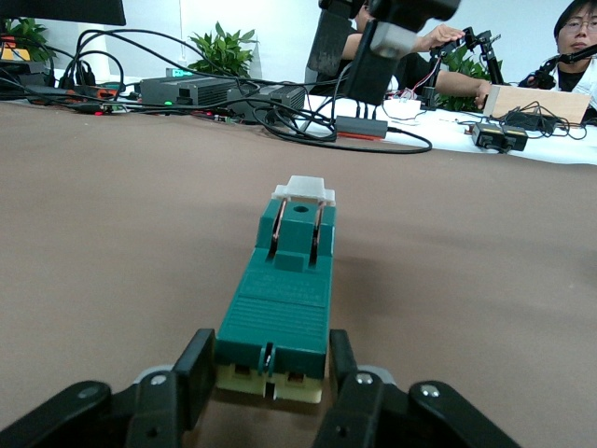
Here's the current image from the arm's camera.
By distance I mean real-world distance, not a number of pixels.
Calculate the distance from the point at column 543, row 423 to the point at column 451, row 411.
8.6cm
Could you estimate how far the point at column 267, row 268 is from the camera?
18.1cm
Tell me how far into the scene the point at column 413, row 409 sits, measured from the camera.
10.7cm
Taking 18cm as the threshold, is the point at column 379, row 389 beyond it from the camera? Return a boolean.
false
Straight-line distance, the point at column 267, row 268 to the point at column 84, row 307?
10.2cm
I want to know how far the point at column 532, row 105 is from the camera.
106.7cm
